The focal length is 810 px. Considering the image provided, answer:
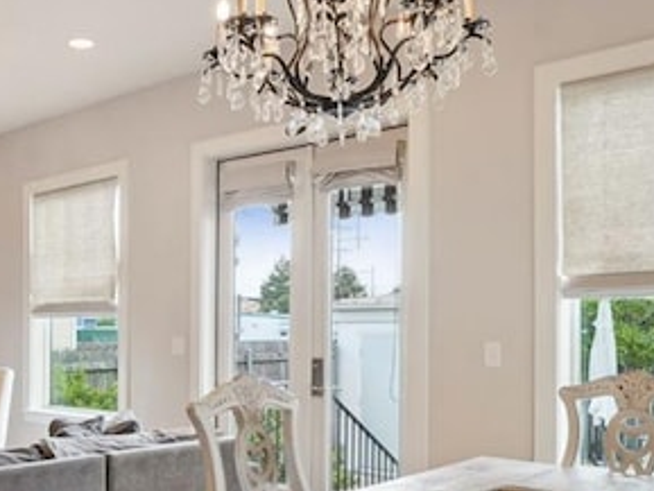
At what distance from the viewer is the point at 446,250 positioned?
4.18m

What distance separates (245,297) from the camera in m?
5.21

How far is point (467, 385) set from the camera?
13.3 ft

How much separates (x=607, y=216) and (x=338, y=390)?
5.72 ft

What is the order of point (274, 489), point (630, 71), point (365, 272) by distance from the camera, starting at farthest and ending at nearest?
point (365, 272), point (630, 71), point (274, 489)

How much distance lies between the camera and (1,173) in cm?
675

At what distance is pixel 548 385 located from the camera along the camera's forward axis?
150 inches

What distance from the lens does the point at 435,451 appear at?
4104mm

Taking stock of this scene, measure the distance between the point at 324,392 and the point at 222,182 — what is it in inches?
61.3

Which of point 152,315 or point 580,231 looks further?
point 152,315

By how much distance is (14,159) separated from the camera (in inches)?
261

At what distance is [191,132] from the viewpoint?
5.37 metres

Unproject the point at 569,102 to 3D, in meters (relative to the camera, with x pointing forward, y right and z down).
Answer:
(3.96, 1.04, -0.62)

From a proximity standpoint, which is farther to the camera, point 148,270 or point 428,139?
point 148,270

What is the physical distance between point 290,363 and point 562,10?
231cm

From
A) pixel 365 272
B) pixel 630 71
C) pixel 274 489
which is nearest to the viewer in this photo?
pixel 274 489

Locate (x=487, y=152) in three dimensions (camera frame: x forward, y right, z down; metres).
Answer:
(4.12, 0.73, -0.43)

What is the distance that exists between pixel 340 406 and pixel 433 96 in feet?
5.83

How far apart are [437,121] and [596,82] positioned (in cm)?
72

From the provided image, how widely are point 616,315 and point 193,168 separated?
8.87 feet

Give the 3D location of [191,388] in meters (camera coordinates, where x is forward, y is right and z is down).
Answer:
(5.17, -0.88, 0.93)

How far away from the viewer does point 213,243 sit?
17.4ft
